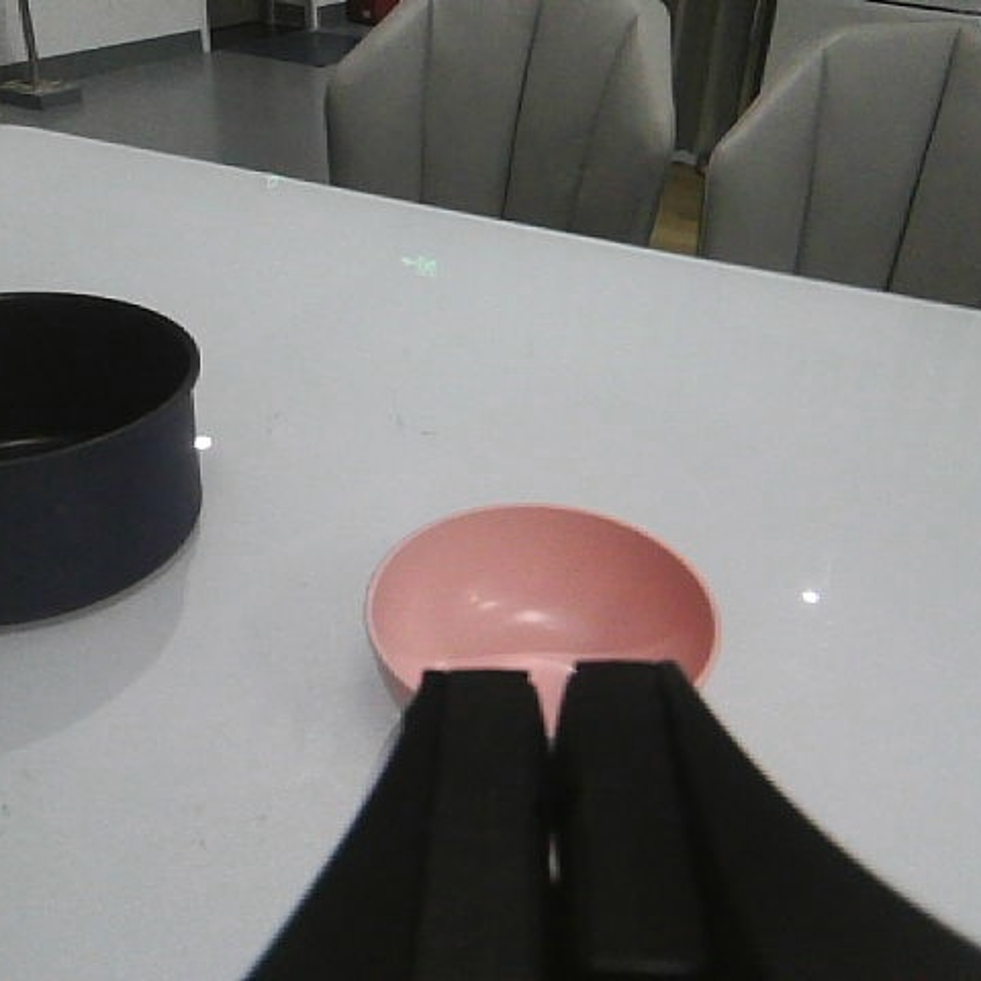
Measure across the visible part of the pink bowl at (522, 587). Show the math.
Actual span ≈ 13.7 cm
Edge pixels: (371, 583), (715, 648)
Span in pixels = sqrt((715 - 371)^2 + (648 - 583)^2) = 350 px
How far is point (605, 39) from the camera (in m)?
1.292
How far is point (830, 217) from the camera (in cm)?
124.7
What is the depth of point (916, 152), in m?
1.220
